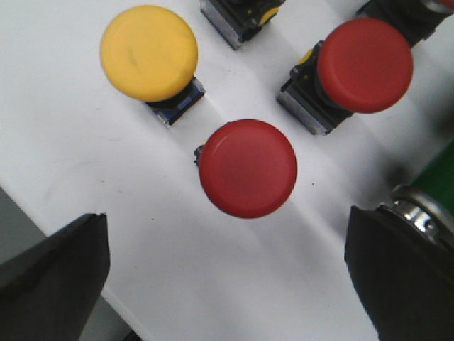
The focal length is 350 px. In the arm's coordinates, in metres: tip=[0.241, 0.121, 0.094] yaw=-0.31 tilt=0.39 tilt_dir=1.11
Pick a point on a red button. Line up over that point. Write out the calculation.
Red button: pixel (246, 160)
Going straight down, the gripper lands at: (212, 216)
Error right in the image ~ 0.008 m
Error up in the image ~ 0.032 m
Image right, in the arm's axes = (cos(yaw), sin(yaw)) = (cos(-0.31), sin(-0.31)) = (0.952, -0.305)
Image up, in the arm's axes = (-sin(yaw), cos(yaw)) = (0.305, 0.952)
Move = error right * image right + error up * image up = 0.008 * (0.952, -0.305) + 0.032 * (0.305, 0.952) = (0.017, 0.028) m
New position = tip + move = (0.241, 0.121) + (0.017, 0.028) = (0.258, 0.149) m
Length of the move = sqrt(0.017**2 + 0.028**2) = 0.033 m
Lined up before the move (within 0.02 m)? 0.033 >= 0.02, so no
